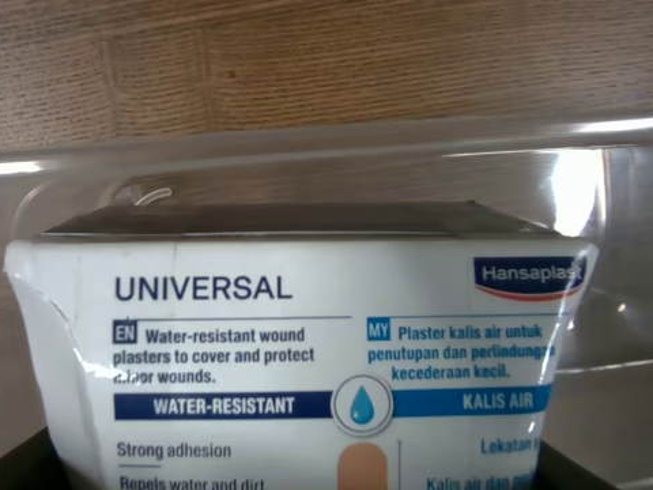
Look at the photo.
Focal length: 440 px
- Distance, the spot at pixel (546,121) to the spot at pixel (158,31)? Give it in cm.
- 16.8cm
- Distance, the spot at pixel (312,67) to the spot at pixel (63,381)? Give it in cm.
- 15.6cm
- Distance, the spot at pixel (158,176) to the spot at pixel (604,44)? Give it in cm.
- 20.0cm
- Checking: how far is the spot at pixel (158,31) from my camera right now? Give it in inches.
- 6.5in
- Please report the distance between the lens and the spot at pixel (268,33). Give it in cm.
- 17.4cm
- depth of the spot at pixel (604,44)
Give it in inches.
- 7.9in
